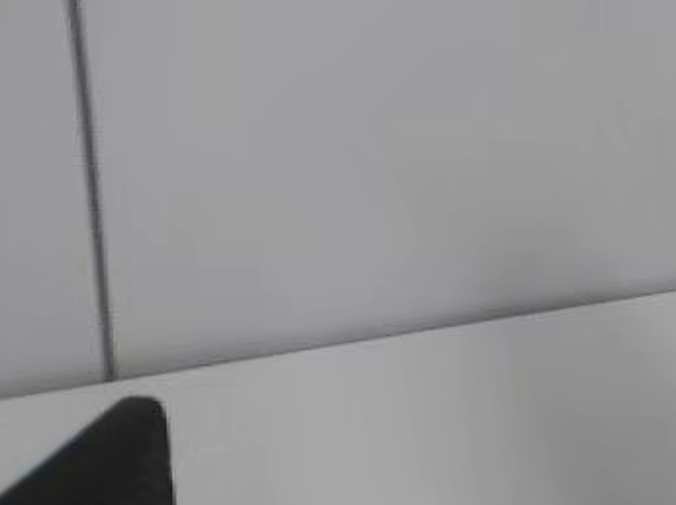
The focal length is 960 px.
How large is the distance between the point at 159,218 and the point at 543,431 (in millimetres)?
211

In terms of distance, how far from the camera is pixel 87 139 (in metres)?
0.392

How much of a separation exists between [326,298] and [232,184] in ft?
0.298

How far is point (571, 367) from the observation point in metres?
0.509

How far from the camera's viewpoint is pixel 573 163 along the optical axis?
0.474m

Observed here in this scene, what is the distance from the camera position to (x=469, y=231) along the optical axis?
19.11 inches

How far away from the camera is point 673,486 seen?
0.456 metres

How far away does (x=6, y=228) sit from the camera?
0.409 meters

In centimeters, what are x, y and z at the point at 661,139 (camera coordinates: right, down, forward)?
(16.6, -5.8, 48.0)

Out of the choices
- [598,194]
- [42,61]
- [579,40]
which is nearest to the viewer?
[42,61]

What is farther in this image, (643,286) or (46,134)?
(643,286)

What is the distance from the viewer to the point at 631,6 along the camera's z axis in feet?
1.378

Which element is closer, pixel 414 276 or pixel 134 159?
pixel 134 159

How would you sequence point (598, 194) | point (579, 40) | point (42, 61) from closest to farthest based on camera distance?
point (42, 61) → point (579, 40) → point (598, 194)

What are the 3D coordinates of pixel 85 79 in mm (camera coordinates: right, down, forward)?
(-95, -66, 375)

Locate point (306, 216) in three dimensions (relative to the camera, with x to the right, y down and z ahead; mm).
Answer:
(-14, -17, 448)

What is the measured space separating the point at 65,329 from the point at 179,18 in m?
0.161

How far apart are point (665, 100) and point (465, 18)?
0.421 feet

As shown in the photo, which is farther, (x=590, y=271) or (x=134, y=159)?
(x=590, y=271)

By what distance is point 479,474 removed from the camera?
454mm

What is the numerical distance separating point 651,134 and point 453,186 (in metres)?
0.109

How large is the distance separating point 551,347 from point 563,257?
4.9 cm

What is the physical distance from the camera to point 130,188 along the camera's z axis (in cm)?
41.2
